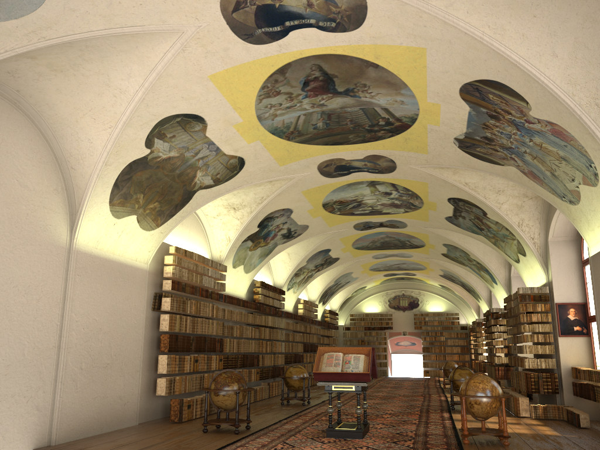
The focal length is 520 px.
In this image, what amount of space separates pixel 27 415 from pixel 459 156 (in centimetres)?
1152

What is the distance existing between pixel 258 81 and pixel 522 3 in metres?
5.23

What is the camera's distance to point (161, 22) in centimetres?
861

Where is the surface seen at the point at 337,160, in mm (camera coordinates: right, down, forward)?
(1137, -2244, 15635)

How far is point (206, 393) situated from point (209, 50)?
7673 mm

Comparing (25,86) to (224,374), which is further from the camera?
(224,374)

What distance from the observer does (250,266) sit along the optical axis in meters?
21.1

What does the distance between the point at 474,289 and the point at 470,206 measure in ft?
51.7

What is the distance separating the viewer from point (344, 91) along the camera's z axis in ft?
37.6

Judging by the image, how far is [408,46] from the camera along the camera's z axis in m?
9.42

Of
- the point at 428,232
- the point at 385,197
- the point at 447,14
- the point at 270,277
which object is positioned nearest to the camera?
the point at 447,14

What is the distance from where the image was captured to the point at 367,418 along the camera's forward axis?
14.7 metres

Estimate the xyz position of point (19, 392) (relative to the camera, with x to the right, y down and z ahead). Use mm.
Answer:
(-5273, 2945, 9750)

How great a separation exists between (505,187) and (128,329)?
11.4 m

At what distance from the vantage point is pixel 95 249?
39.6 ft

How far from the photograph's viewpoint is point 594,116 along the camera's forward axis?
28.7ft

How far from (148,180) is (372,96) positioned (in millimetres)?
5630

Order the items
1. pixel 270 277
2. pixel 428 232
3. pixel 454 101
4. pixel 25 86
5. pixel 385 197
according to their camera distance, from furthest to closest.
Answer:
pixel 270 277
pixel 428 232
pixel 385 197
pixel 454 101
pixel 25 86

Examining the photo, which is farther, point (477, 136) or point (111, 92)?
point (477, 136)

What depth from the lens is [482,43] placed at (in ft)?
28.2

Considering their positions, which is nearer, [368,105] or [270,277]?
[368,105]

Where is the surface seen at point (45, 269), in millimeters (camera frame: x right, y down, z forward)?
(-5179, 690, 10593)

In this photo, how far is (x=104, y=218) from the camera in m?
12.0
